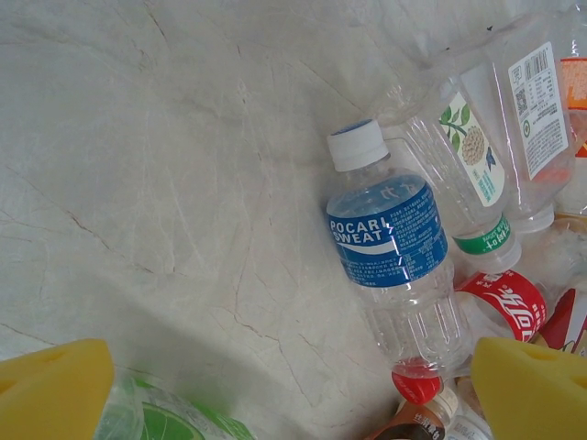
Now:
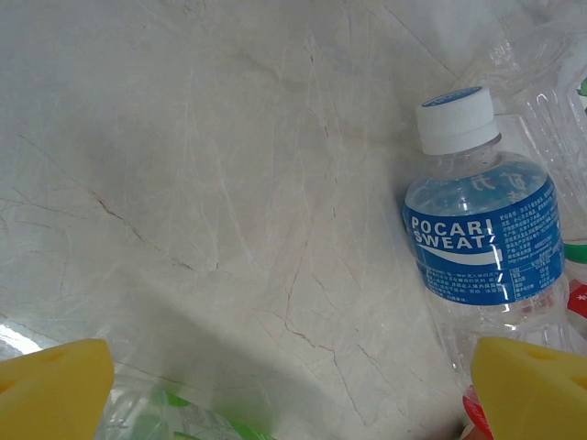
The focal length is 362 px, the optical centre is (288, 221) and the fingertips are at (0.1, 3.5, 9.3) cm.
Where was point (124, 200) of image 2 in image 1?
[94, 216]
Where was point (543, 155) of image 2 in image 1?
[425, 168]
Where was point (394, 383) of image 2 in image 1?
[334, 367]
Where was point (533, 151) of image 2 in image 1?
[418, 166]
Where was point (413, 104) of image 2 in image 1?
[326, 133]
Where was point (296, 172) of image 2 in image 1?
[236, 190]
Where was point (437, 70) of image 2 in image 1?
[346, 106]
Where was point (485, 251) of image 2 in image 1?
[384, 242]
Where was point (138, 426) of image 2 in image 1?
[110, 412]
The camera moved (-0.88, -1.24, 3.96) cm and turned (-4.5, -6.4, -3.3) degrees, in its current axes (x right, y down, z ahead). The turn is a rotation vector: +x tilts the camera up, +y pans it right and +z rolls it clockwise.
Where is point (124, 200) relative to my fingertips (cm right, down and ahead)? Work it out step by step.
Match in image 1: (94, 216)
Lens distortion: small
Without the rotation = (94, 216) rotated by (4.5, 6.4, 3.3) degrees = (144, 179)
Shift in y = 179 - 200 = -21 px
Pixels from centre = 179 - 221 = -42 px
Depth = (focal length * move down - pixels from centre * move ahead) / shift = (362 * (-1.24) - (-42) * 3.96) / (-21) = (-448.88 - (-166.32)) / (-21) = -282.56 / (-21) = 13.5 cm
Right of the camera = (x - centre x) * depth / focal length = (124 - 288) * 13.5 / 362 = -6.1 cm
Down from the camera = (y - centre y) * depth / focal length = (200 - 221) * 13.5 / 362 = -0.8 cm
From the fingertips = (right, down, depth) - fingertips = (-6.1, -0.8, 13.5) - (0.1, 3.5, 9.3) = (-6.2, -4.3, 4.2) cm
Between the fingers? no
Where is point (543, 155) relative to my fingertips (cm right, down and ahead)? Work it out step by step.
Match in image 1: (425, 168)
Lens distortion: small
Without the rotation = (425, 168) rotated by (4.5, 6.4, 3.3) degrees = (480, 145)
Shift in x = 480 - 543 = -63 px
Pixels from centre = 480 - 288 = 192 px
Depth = (focal length * move right - pixels from centre * move ahead) / shift = (362 * (-0.88) - 192 * 3.96) / (-63) = (-318.56 - 760.32) / (-63) = -1078.88 / (-63) = 17.1 cm
Right of the camera ~ 12.2 cm
Down from the camera ~ -3.2 cm
From the fingertips = (right, down, depth) - fingertips = (12.2, -3.2, 17.1) - (0.1, 3.5, 9.3) = (12.1, -6.7, 7.8) cm
Between the fingers? no
